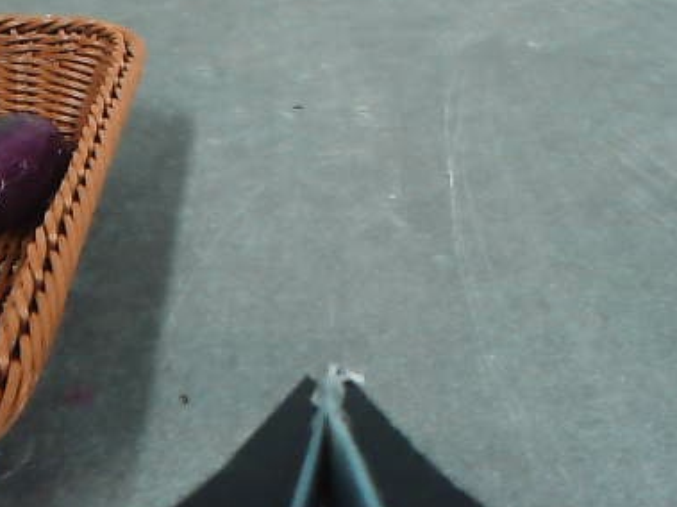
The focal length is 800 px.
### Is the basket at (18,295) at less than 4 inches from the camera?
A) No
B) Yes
A

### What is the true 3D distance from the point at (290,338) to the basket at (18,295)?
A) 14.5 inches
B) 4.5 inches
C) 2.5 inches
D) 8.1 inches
B

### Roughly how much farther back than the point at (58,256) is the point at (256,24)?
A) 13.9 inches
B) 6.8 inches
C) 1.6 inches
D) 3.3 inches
A

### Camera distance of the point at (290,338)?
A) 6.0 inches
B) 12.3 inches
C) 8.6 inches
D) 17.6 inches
B

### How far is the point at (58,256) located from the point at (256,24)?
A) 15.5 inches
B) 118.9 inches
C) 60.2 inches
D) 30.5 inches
A

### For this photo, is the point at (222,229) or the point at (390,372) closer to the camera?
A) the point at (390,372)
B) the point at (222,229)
A

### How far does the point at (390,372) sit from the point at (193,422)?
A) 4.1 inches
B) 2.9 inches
B

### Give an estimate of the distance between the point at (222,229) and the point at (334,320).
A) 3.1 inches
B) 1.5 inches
A

